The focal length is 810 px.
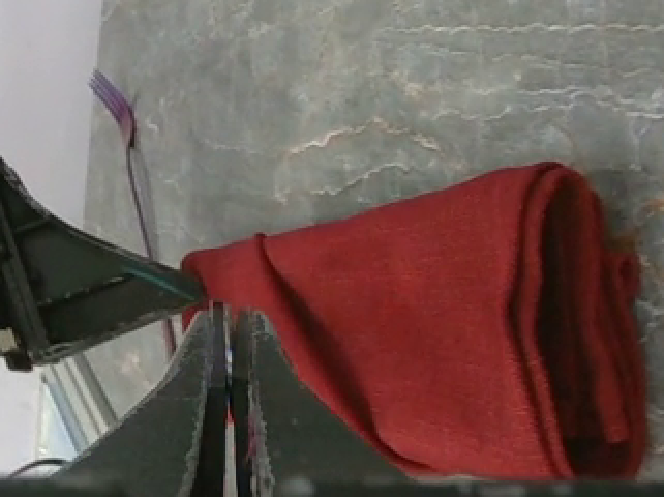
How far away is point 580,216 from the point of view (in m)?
0.213

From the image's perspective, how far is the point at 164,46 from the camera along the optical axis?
1.604 ft

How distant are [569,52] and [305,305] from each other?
13.9 centimetres

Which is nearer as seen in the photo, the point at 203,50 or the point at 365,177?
the point at 365,177

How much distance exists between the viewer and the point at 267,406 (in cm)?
9.8

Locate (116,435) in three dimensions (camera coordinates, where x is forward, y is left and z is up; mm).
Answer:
(88, 24, -21)

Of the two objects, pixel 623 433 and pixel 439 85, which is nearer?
pixel 623 433

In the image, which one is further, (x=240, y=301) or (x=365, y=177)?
(x=240, y=301)

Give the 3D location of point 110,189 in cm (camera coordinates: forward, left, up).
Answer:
(58.6, 16.5, 4.4)

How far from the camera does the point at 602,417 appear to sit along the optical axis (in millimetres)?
211

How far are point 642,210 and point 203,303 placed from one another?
230 millimetres

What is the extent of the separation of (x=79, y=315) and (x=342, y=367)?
0.148 metres

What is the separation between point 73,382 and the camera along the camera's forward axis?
2.278 feet

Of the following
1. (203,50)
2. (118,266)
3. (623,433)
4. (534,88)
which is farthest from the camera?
(203,50)

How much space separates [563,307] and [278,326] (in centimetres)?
13.5

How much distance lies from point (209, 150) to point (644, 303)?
10.75 inches

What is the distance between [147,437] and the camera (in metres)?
0.088

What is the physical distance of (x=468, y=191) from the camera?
0.775ft

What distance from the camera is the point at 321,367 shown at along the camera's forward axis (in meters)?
0.302

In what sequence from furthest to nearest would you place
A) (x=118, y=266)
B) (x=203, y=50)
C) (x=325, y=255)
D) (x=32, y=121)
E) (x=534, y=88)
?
(x=32, y=121), (x=203, y=50), (x=118, y=266), (x=325, y=255), (x=534, y=88)

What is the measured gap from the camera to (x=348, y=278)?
296 mm

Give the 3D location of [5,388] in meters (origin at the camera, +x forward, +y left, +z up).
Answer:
(0.775, 0.323, -0.139)

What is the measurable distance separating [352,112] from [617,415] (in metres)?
0.161
